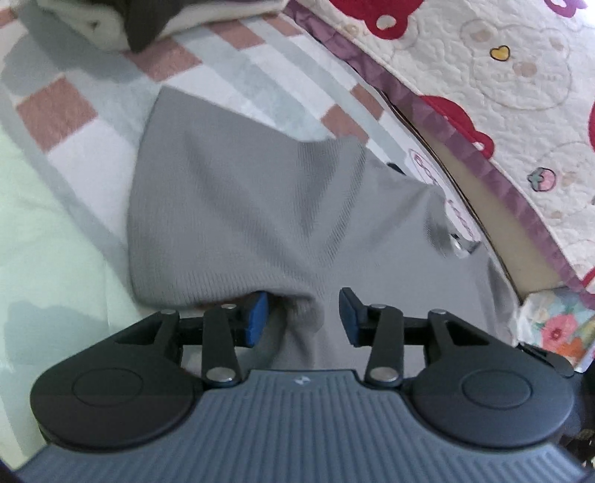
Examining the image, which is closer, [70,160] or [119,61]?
[70,160]

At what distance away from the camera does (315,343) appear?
0.181 meters

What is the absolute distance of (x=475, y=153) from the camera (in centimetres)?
47.0

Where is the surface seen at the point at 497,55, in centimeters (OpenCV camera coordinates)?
(35.9, -32.1, 32.8)

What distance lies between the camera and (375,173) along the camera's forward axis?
1.041 feet

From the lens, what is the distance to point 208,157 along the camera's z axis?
0.634 feet

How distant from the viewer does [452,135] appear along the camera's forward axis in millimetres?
471

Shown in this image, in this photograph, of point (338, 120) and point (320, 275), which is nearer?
point (320, 275)

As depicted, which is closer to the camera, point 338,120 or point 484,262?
point 338,120

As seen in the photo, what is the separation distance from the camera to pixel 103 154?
0.151 meters

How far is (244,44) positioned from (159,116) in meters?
0.188

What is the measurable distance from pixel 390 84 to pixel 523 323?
728mm

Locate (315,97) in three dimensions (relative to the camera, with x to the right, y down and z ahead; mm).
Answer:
(20, -176, 333)

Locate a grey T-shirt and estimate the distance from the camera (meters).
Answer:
(238, 208), 0.190 meters

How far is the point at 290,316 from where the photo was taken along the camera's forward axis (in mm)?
182

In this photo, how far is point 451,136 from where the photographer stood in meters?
0.472

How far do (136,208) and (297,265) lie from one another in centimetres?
11.6

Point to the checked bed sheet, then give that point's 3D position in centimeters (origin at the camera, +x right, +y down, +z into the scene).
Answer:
[238, 78], at (-6.6, -16.4, 26.0)

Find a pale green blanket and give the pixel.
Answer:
(45, 223)

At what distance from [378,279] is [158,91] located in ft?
0.860
